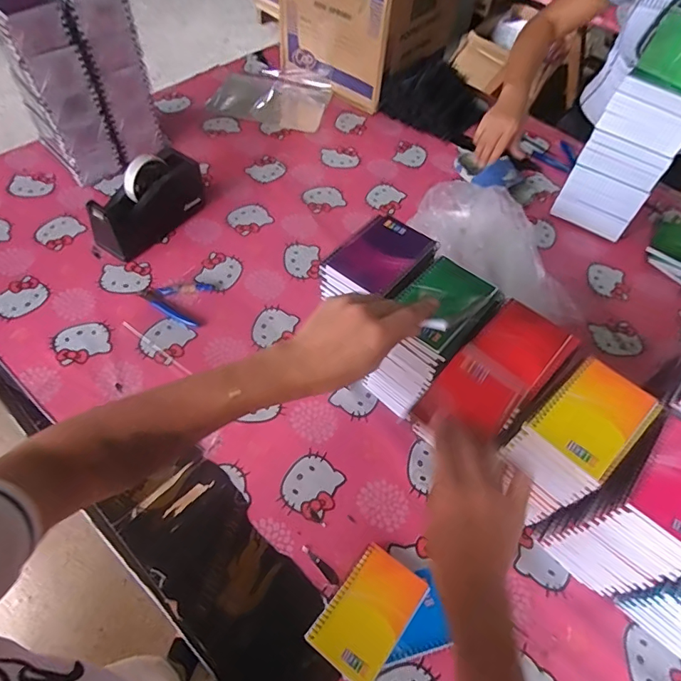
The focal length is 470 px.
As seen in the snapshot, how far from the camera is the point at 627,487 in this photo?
19.03 inches

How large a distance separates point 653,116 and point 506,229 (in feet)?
1.06

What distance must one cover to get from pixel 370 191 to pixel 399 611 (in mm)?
767

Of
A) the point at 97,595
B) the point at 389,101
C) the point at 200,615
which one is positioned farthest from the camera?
the point at 97,595

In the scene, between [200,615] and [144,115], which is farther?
[144,115]

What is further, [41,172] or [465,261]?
[41,172]

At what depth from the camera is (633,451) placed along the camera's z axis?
500mm

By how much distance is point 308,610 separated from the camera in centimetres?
52.7

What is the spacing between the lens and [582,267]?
0.91m

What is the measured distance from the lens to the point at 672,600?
1.633 ft

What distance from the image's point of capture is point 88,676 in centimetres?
24.9

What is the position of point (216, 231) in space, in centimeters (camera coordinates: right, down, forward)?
(-22.9, -19.8, 87.0)

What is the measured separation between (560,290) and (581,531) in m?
0.35

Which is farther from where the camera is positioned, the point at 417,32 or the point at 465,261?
the point at 417,32

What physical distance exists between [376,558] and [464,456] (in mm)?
225

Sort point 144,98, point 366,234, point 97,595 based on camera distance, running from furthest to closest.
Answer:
1. point 97,595
2. point 144,98
3. point 366,234

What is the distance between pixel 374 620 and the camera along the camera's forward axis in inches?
20.10

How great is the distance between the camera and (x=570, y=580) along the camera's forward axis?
0.58 metres

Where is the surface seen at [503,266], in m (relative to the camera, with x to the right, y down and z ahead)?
(0.247, -0.110, 0.740)

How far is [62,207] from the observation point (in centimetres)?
87.7

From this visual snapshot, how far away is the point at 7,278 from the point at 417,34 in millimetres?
1019

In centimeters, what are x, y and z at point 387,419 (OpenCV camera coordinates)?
(6.7, 11.6, 67.4)

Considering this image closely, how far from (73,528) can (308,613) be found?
1116 mm
